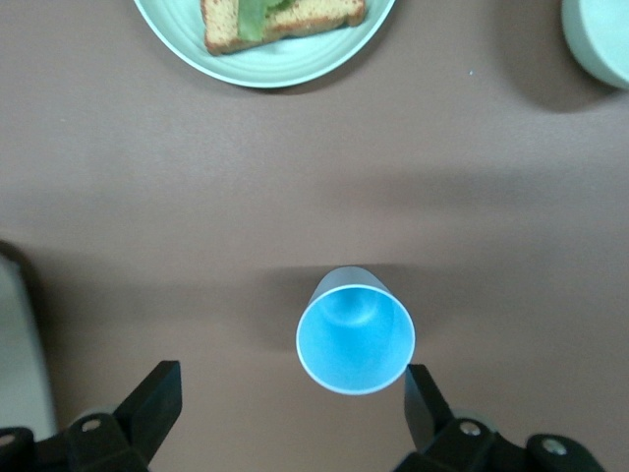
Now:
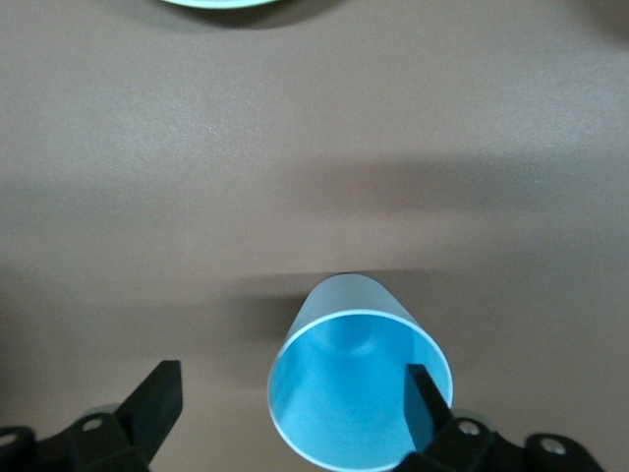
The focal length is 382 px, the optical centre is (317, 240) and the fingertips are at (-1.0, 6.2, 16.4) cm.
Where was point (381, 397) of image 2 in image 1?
[371, 351]
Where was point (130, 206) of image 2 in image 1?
[192, 216]
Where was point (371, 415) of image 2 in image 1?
[364, 361]
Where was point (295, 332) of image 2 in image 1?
[309, 306]
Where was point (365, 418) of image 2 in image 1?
[359, 363]
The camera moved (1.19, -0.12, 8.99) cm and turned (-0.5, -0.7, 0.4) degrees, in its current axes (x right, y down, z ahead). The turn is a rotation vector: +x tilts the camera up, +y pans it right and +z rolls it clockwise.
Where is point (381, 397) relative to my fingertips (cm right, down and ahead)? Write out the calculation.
Match in image 1: (371, 351)
Lens distortion: small
Without the rotation = (371, 351) rotated by (0.5, 0.7, -0.4) degrees = (376, 347)
Parallax in y = 347 - 397 = -50 px
Pixels from centre = 347 - 240 = 107 px
Depth = (focal length × move down - pixels from centre × move ahead) / parallax = (382 × (-0.12) - 107 × 8.99) / (-50) = (-45.84 - 961.93) / (-50) = -1007.77 / (-50) = 20.2 cm
Right of the camera = (x - centre x) × depth / focal length = (381 - 317) × 20.2 / 382 = 3.4 cm
Down from the camera = (y - centre y) × depth / focal length = (397 - 240) × 20.2 / 382 = 8.3 cm
Offset = (right, down, depth) - fingertips = (3.4, 8.3, 20.2) - (-1.0, 6.2, 16.4) = (4.4, 2.1, 3.8) cm
Between the fingers? no
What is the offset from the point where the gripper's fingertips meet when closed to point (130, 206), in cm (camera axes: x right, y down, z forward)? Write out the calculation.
Match in image 1: (192, 216)
Lens distortion: small
Without the rotation = (192, 216) rotated by (0.5, 0.7, -0.4) degrees = (197, 214)
Parallax in x = 197 - 130 = 67 px
Pixels from centre = 197 - 317 = -120 px
Depth = (focal length × move right - pixels from centre × move ahead) / parallax = (382 × 1.19 - (-120) × 8.99) / 67 = (454.58 - (-1078.8)) / 67 = 1533.38 / 67 = 22.9 cm
Right of the camera = (x - centre x) × depth / focal length = (130 - 317) × 22.9 / 382 = -11.2 cm
Down from the camera = (y - centre y) × depth / focal length = (206 - 240) × 22.9 / 382 = -2.0 cm
Offset = (right, down, depth) - fingertips = (-11.2, -2.0, 22.9) - (-1.0, 6.2, 16.4) = (-10.2, -8.2, 6.5) cm
Between the fingers? no
